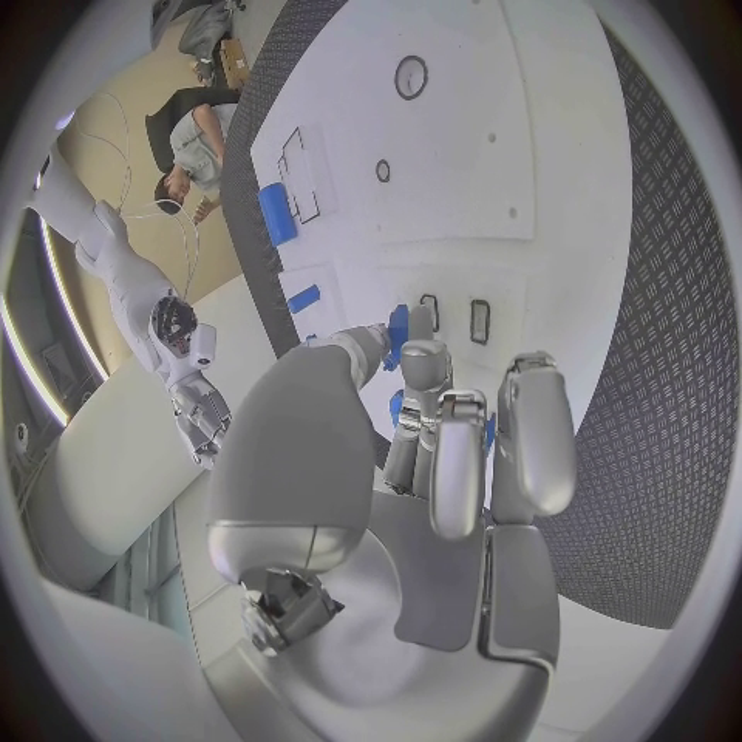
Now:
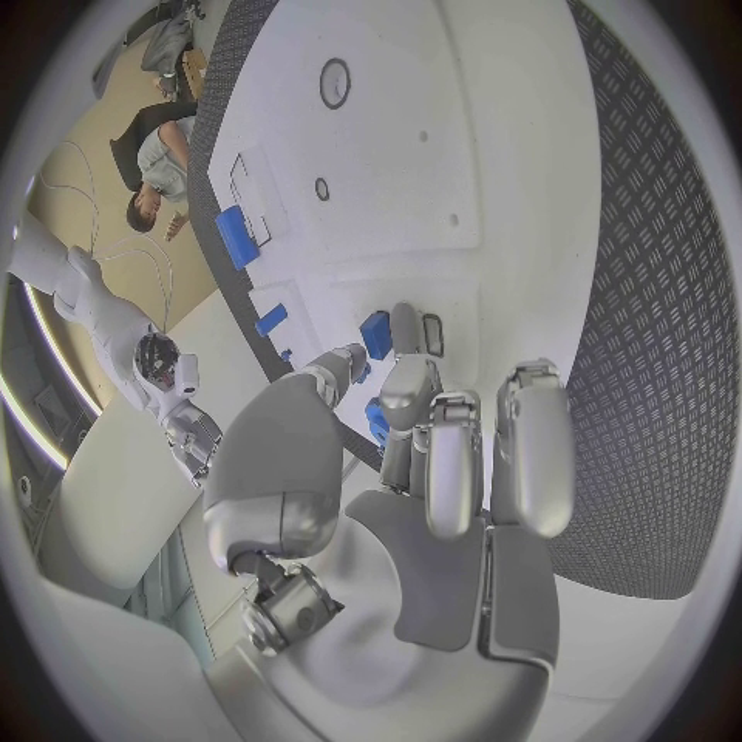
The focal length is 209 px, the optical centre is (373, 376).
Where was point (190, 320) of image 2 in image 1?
[208, 303]
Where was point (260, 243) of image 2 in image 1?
[304, 220]
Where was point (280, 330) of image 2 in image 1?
[310, 311]
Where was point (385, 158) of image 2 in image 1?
[453, 150]
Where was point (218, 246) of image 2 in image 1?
[249, 227]
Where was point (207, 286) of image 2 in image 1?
[230, 271]
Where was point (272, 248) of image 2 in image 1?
[314, 228]
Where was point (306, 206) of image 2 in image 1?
[362, 187]
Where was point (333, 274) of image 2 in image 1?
[379, 257]
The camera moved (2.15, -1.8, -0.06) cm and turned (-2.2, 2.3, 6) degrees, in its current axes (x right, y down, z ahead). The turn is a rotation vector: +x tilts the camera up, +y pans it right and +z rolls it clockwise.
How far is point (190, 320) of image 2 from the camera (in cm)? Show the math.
Match in image 1: (208, 303)
Lens distortion: too large to triangulate
Depth: about 101.2 cm
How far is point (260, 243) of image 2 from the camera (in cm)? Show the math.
Match in image 1: (304, 220)
Lens distortion: too large to triangulate
Depth: about 16.1 cm
